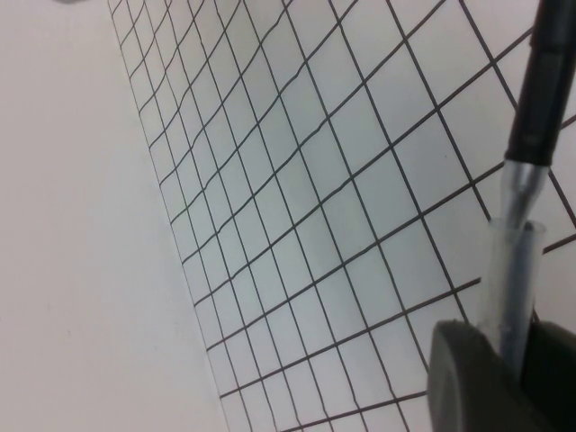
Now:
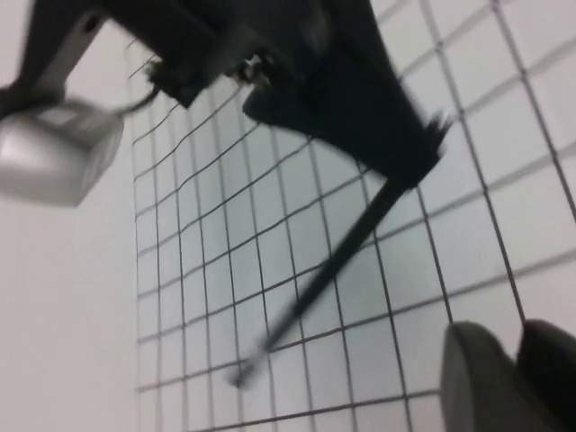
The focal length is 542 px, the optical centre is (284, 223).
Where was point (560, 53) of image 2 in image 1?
out of view
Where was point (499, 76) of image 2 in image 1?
out of view
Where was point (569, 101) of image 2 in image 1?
out of view
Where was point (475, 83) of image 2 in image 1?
out of view
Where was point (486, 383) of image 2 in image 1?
on the gripper
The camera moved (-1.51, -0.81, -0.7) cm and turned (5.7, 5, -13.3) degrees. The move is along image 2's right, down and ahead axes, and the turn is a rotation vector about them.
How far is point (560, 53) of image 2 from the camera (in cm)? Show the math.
Match in image 1: out of view, so can't triangulate
Estimated depth ≈ 36.6 cm
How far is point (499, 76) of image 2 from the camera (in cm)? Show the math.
Match in image 1: out of view, so can't triangulate
Estimated depth ≈ 39.8 cm
